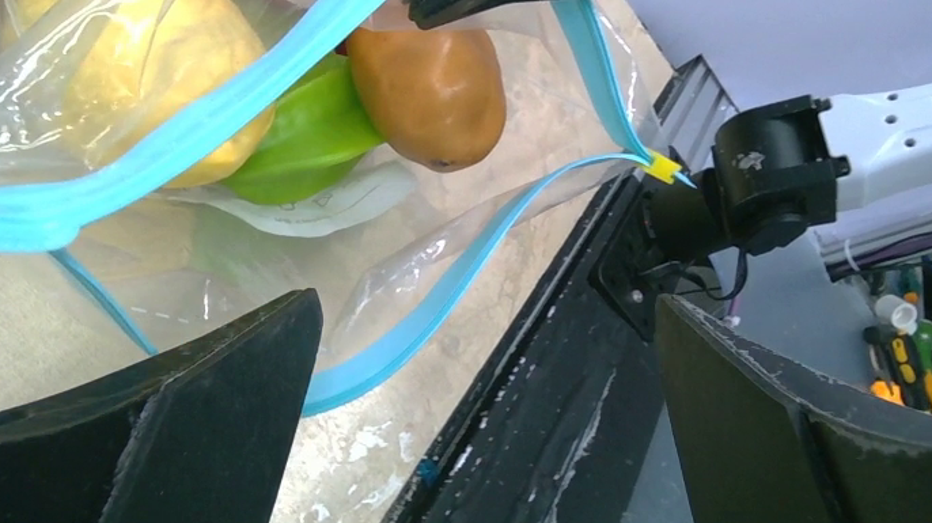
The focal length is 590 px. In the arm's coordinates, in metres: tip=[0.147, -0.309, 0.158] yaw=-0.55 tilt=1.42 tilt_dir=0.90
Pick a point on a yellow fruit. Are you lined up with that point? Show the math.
Yellow fruit: pixel (160, 60)
Spot straight below the gripper: (398, 347)
Gap right in the picture ≈ -0.086 m
Gap up in the picture ≈ 0.077 m
Picture right, in the arm's axes = (cos(yaw), sin(yaw)) = (cos(-0.55), sin(-0.55)) = (0.853, -0.523)
Picture up, in the arm's axes = (-sin(yaw), cos(yaw)) = (0.523, 0.853)
Move = gap right * picture right + gap up * picture up = -0.086 * (0.853, -0.523) + 0.077 * (0.523, 0.853) = (-0.033, 0.111) m
Goal = tip + move = (0.147, -0.309) + (-0.033, 0.111) = (0.114, -0.198) m
Distance to move = sqrt((-0.033)^2 + 0.111^2) = 0.116 m
Lined up (within 0.02 m)? 0.116 >= 0.02, so no
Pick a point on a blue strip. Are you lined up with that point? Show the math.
Blue strip: pixel (340, 383)
Spot straight below the gripper: (398, 347)
Gap right in the picture ≈ -0.015 m
Gap up in the picture ≈ -0.012 m
Picture right, in the arm's axes = (cos(yaw), sin(yaw)) = (cos(-0.55), sin(-0.55)) = (0.853, -0.523)
Picture up, in the arm's axes = (-sin(yaw), cos(yaw)) = (0.523, 0.853)
Move = gap right * picture right + gap up * picture up = -0.015 * (0.853, -0.523) + (-0.012) * (0.523, 0.853) = (-0.019, -0.002) m
Goal = tip + move = (0.147, -0.309) + (-0.019, -0.002) = (0.128, -0.311) m
Distance to move = sqrt((-0.019)^2 + (-0.002)^2) = 0.019 m
Lined up (within 0.02 m)? 0.019 < 0.02, so yes
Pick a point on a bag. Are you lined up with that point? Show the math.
Bag: pixel (160, 148)
Spot straight below the gripper: (398, 347)
Gap right in the picture ≈ -0.080 m
Gap up in the picture ≈ 0.004 m
Picture right, in the arm's axes = (cos(yaw), sin(yaw)) = (cos(-0.55), sin(-0.55)) = (0.853, -0.523)
Picture up, in the arm's axes = (-sin(yaw), cos(yaw)) = (0.523, 0.853)
Move = gap right * picture right + gap up * picture up = -0.080 * (0.853, -0.523) + 0.004 * (0.523, 0.853) = (-0.066, 0.045) m
Goal = tip + move = (0.147, -0.309) + (-0.066, 0.045) = (0.081, -0.264) m
Distance to move = sqrt((-0.066)^2 + 0.045^2) = 0.080 m
Lined up (within 0.02 m)? 0.080 >= 0.02, so no
